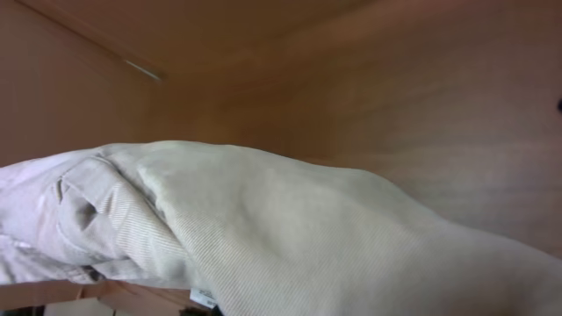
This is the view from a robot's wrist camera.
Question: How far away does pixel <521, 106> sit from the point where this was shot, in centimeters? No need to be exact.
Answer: Roughly 45 cm from the viewpoint.

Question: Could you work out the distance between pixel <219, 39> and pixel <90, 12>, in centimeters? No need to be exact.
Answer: I get 36 cm.

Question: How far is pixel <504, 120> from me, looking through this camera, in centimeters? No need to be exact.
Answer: About 45 cm from the camera.

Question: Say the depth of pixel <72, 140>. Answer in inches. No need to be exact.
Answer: It's 35 in away.

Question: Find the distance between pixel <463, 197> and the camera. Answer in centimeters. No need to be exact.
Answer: About 45 cm.

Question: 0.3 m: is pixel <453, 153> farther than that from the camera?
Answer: yes

